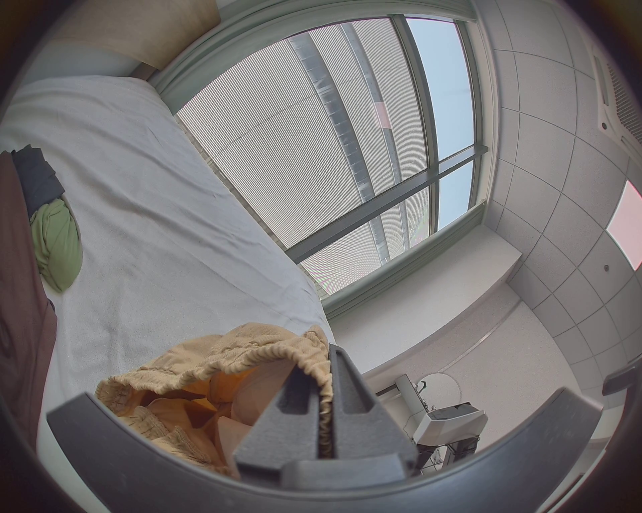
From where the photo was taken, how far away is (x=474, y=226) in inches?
81.95

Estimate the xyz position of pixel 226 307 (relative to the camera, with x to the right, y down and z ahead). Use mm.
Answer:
(-266, 144, 444)

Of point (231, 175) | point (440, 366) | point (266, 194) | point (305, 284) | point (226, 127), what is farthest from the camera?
point (440, 366)

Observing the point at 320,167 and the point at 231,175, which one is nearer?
the point at 231,175

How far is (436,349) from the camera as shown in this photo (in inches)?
80.33

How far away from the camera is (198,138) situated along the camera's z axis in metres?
0.775

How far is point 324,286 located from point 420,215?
1343mm

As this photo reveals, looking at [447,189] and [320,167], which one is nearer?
[320,167]

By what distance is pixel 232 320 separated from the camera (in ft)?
1.428

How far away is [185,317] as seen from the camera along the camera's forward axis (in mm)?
299

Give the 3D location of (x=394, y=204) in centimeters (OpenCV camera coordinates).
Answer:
(66.7, -46.7, 146.3)

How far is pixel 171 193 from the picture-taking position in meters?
0.419

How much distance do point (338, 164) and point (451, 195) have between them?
1.595m

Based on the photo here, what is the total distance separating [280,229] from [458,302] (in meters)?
2.131

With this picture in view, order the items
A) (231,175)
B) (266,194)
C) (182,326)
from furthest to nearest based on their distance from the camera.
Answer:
(266,194) > (231,175) > (182,326)

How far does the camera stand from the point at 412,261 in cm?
194.6

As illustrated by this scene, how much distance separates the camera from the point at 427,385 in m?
1.823

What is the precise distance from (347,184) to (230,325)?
1.307 metres

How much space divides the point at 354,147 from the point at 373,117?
0.283 meters

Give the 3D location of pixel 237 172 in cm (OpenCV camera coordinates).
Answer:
(-54.9, -55.4, 100.8)

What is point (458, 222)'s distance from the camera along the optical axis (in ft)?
6.083

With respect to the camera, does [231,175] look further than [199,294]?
Yes

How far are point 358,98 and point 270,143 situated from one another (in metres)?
0.698
